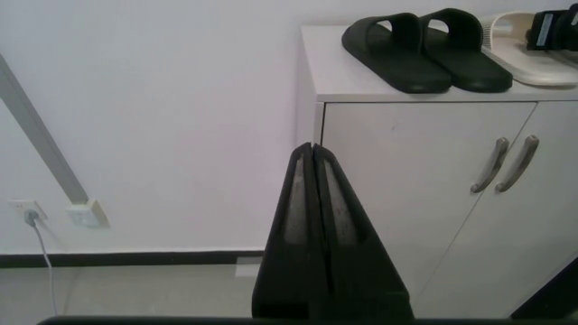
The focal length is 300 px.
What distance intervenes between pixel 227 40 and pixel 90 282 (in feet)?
2.683

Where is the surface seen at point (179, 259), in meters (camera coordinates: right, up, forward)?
(-0.329, -0.279, 0.873)

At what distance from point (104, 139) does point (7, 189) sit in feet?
1.019

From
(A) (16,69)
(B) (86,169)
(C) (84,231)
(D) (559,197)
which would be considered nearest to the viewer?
(D) (559,197)

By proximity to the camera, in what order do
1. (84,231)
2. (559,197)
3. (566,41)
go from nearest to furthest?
1. (566,41)
2. (559,197)
3. (84,231)

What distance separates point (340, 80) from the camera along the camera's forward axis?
0.996 feet

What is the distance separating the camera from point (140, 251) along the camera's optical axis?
33.75 inches

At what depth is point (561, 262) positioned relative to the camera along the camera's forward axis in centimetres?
51.7

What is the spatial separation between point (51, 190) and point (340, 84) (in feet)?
2.465

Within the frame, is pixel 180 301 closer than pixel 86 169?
No

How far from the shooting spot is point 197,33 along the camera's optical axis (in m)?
0.492

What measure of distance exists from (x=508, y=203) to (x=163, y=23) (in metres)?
0.605

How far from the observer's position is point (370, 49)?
1.134 feet

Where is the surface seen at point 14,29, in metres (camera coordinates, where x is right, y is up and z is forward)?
(-0.452, 0.229, 0.471)

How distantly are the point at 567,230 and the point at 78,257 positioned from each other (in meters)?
1.155

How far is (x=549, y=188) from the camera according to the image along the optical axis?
0.396 metres

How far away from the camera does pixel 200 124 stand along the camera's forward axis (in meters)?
0.597

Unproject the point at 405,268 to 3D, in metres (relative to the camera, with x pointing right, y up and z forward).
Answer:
(0.210, -0.181, 0.515)

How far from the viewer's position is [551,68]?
0.317 metres

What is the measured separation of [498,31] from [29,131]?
82.9 cm

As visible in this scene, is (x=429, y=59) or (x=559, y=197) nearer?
(x=429, y=59)

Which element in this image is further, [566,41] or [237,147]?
[237,147]

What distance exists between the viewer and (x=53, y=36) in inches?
18.91
